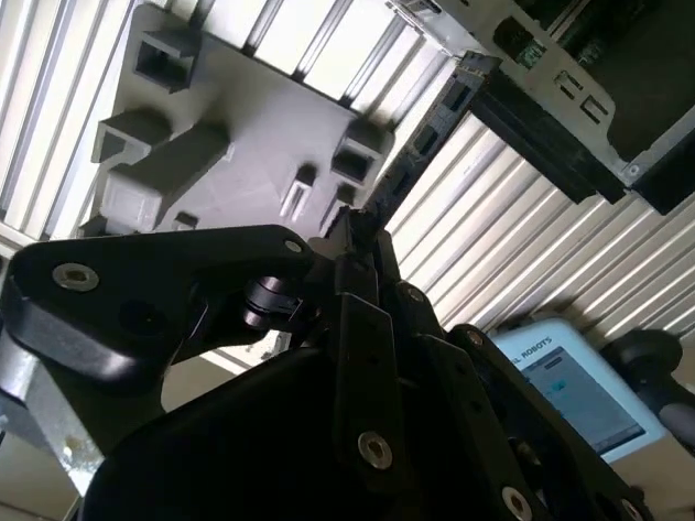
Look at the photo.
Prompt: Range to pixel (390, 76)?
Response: 31.9 cm

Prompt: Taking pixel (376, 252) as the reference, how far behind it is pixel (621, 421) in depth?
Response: 29.9 cm

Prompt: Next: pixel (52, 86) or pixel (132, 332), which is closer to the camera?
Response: pixel (132, 332)

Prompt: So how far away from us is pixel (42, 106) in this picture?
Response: 34.1 cm

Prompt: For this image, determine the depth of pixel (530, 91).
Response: 16.9 cm

